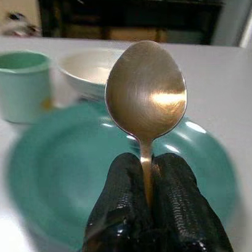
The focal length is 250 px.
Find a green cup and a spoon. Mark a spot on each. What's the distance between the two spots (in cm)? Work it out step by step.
Green cup: pixel (21, 83), depth ≈ 30.3 cm
Spoon: pixel (145, 89), depth ≈ 12.4 cm
Difference across the image ≈ 14.6 cm
Depth difference = 30.3 − 12.4 = 17.9 cm
Straight-line distance = √(difference across the image² + depth difference²) = √(14.6² + 17.9²) = 23.1 cm
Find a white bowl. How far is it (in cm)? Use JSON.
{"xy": [89, 70], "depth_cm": 42.4}
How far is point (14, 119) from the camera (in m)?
0.336
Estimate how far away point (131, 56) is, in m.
0.129
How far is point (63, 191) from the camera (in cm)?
24.8
